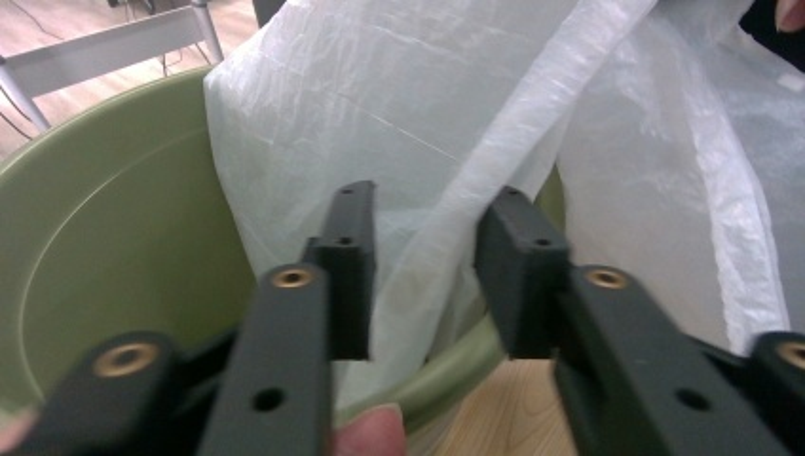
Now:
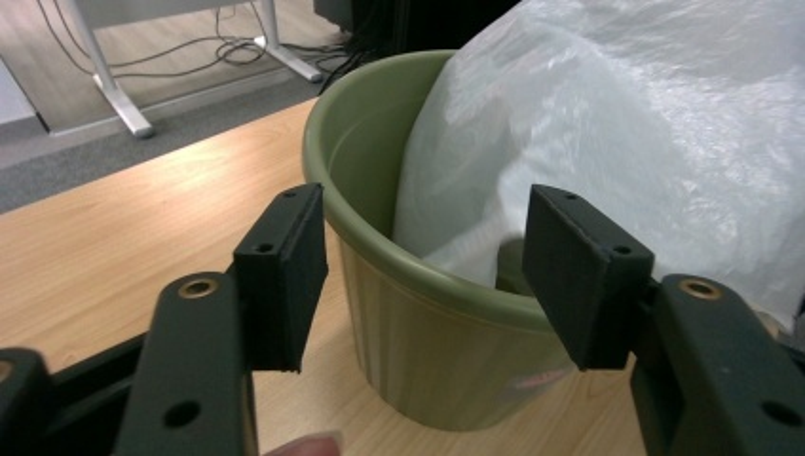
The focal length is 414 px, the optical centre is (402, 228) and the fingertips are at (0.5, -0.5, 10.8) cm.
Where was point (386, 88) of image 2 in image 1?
[152, 122]
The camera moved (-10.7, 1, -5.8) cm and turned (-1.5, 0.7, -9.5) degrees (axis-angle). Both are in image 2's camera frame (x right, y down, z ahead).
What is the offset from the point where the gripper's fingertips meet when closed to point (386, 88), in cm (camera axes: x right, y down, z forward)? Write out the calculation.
Same point in image 1: (152, 122)
Lens distortion: small
With the camera's turn undone = (152, 122) rotated by (1.5, -0.7, 9.5) degrees = (165, 69)
Parallax in x = 165 - 386 = -221 px
Pixels from centre = 165 - 402 = -237 px
Depth = (focal length · move right - pixels from centre · move ahead) / parallax = (414 · (-10.7) - (-237) · (-5.8)) / (-221) = (-4429.8 - 1374.6) / (-221) = -5804.4 / (-221) = 26.3 cm
Right of the camera = (x - centre x) · depth / focal length = (386 - 402) · 26.3 / 414 = -1.0 cm
Down from the camera = (y - centre y) · depth / focal length = (88 - 228) · 26.3 / 414 = -8.9 cm
From the fingertips = (right, down, depth) - fingertips = (-1.0, -8.9, 26.3) - (0.5, -0.5, 10.8) = (-1.5, -8.4, 15.5) cm
Would closing now pinch that exact spot? no
